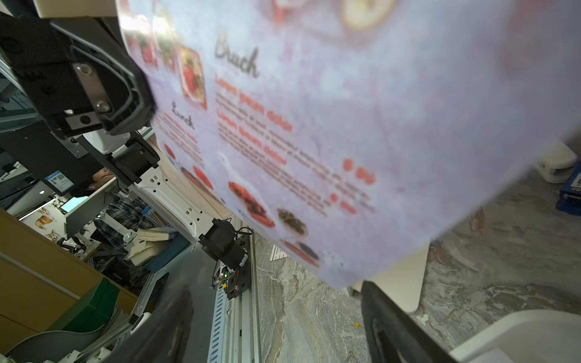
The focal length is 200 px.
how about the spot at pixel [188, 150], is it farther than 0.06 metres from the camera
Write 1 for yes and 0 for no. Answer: 1
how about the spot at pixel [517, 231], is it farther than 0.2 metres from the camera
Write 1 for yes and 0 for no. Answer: 1
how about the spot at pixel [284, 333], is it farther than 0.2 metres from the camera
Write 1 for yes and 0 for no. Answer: 1
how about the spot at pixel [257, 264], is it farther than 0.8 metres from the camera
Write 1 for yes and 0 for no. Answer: 0
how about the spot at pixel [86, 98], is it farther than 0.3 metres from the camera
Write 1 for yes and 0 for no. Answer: 0
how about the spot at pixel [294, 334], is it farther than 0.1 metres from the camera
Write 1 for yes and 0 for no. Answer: 1
